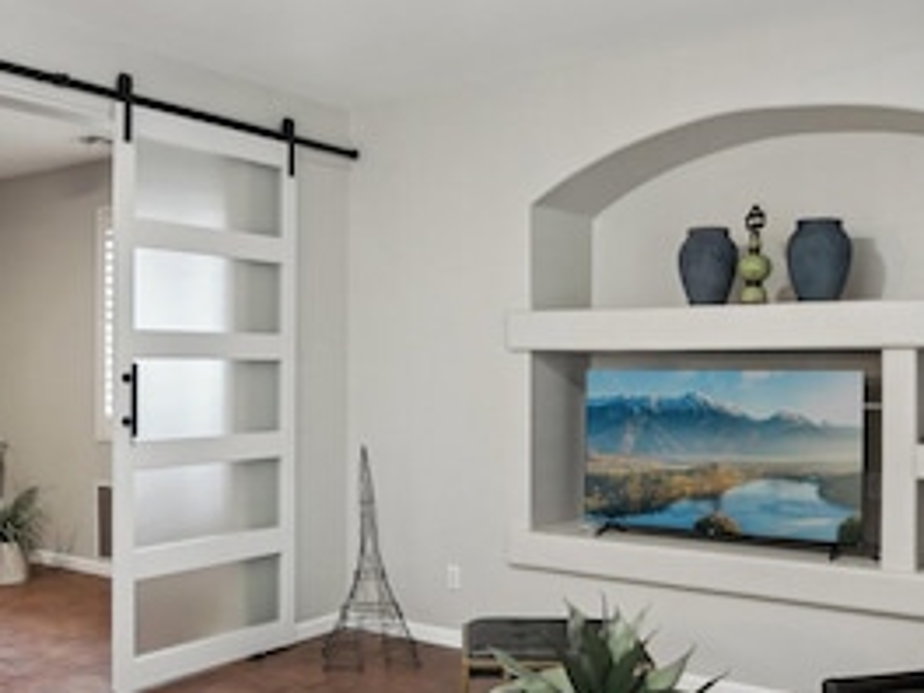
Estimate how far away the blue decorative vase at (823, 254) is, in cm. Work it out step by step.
Edges: (819, 217), (819, 302)
Physical size ≈ 33.4 cm
Apparent size = 302 − 217 = 85 px
Focal length ≈ 1110 px
Distance = focal length × physical size / apparent size = 1110 × 33.4 / 85 = 436.2 cm
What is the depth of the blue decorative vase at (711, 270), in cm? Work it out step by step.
Edges: (708, 225), (708, 306)
Physical size ≈ 33.5 cm
Apparent size = 306 − 225 = 81 px
Distance = focal length × physical size / apparent size = 1110 × 33.5 / 81 = 459.1 cm
